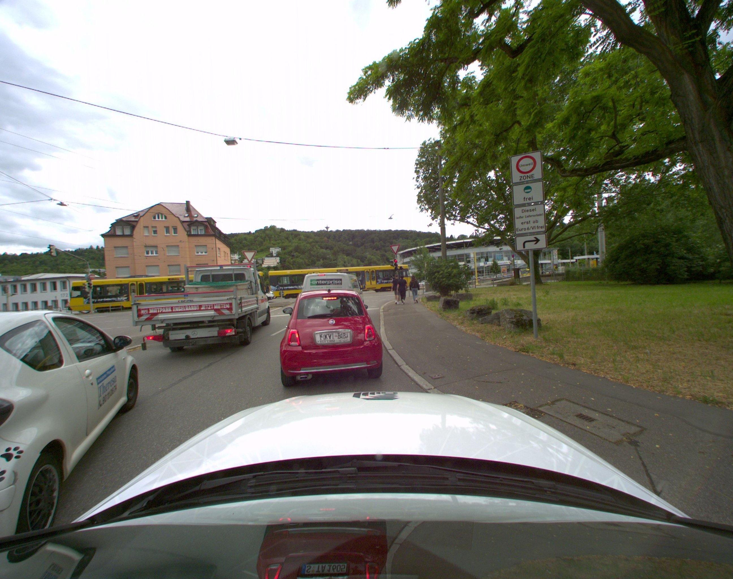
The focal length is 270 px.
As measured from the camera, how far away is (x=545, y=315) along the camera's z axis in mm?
8441

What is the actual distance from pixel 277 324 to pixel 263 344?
3763 millimetres

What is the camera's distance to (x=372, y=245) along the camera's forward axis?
36848 mm

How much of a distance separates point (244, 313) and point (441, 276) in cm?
1335

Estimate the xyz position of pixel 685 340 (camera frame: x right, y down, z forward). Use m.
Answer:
(5.46, 0.90, 4.78)

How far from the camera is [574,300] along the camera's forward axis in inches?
448

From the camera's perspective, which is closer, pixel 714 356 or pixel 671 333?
pixel 714 356

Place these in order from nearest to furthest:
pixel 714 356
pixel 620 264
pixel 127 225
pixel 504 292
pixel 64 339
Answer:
pixel 64 339
pixel 714 356
pixel 504 292
pixel 620 264
pixel 127 225

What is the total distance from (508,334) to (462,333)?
4.13ft

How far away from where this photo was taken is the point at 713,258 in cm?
1606

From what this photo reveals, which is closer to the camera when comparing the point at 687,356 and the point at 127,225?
the point at 687,356

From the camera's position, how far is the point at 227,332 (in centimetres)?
658

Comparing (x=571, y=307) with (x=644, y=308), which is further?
(x=571, y=307)

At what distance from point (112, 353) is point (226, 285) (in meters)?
5.17

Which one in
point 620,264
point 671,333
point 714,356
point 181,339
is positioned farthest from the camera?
point 620,264

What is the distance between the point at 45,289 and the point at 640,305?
79.5m

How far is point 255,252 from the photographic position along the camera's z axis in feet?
56.3

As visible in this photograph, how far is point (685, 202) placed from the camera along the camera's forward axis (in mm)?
17877

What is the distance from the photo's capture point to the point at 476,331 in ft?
24.1

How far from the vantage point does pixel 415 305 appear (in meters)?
14.5

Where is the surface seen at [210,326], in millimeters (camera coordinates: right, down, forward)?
(-4003, 954, 6811)

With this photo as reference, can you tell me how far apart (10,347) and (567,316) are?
393 inches

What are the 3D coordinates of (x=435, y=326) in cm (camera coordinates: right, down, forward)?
(197, 120, 851)
